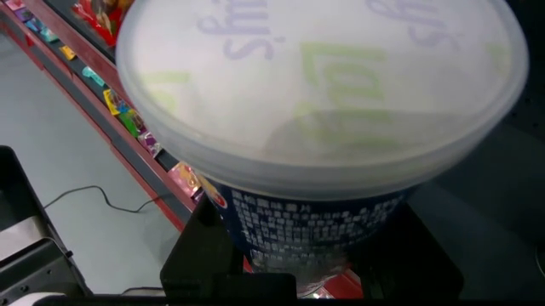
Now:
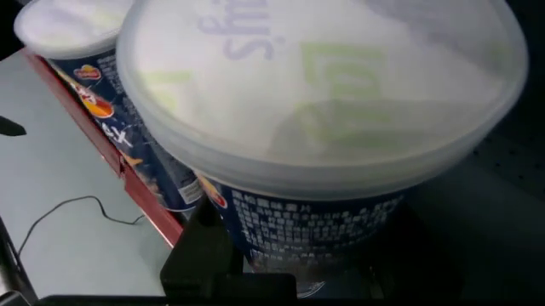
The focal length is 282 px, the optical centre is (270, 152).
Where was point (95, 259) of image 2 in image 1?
[99, 246]
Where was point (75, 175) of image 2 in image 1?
[79, 165]
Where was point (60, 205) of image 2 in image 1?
[63, 194]
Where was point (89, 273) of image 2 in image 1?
[93, 259]
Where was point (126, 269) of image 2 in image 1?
[130, 255]
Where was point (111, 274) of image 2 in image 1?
[116, 261]
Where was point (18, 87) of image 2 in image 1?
[21, 81]
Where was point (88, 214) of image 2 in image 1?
[91, 203]
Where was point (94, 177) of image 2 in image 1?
[98, 167]
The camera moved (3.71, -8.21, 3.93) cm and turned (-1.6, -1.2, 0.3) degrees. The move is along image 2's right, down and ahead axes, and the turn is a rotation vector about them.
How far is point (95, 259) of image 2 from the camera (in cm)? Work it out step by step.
In image 1: (99, 246)
Lens distortion: small
With the camera's turn undone = (99, 246) rotated by (1.6, 1.2, -0.3) degrees = (109, 237)
Shift in y = 237 - 259 = -22 px
Pixels from centre = 237 - 152 = 85 px
Depth = (focal length × move down - pixels from centre × move ahead) / shift = (282 × (-8.21) - 85 × 3.93) / (-22) = (-2315.22 - 334.05) / (-22) = -2649.27 / (-22) = 120.4 cm
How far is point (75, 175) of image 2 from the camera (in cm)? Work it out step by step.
In image 1: (79, 165)
Lens distortion: small
With the camera's turn undone = (79, 165) rotated by (1.6, 1.2, -0.3) degrees = (88, 158)
Shift in y = 158 - 175 = -17 px
Pixels from centre = 158 - 152 = 6 px
Depth = (focal length × move down - pixels from centre × move ahead) / shift = (282 × (-8.21) - 6 × 3.93) / (-17) = (-2315.22 - 23.58) / (-17) = -2338.8 / (-17) = 137.6 cm
